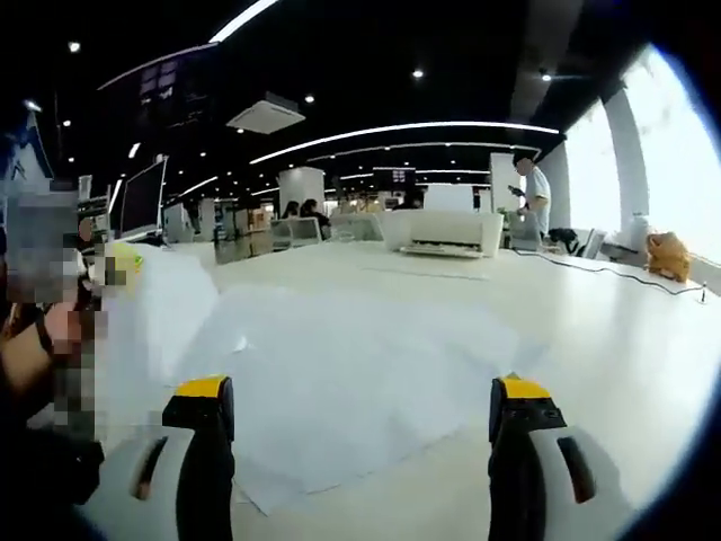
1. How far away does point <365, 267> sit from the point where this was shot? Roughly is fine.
That's 59 cm.
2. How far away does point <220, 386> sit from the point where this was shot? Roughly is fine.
That's 8 cm.
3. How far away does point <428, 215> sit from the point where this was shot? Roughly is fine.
That's 76 cm.
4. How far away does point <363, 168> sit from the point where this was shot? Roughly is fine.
That's 558 cm.
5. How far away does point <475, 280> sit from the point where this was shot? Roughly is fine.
That's 45 cm.
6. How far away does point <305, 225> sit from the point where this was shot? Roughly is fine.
That's 297 cm.
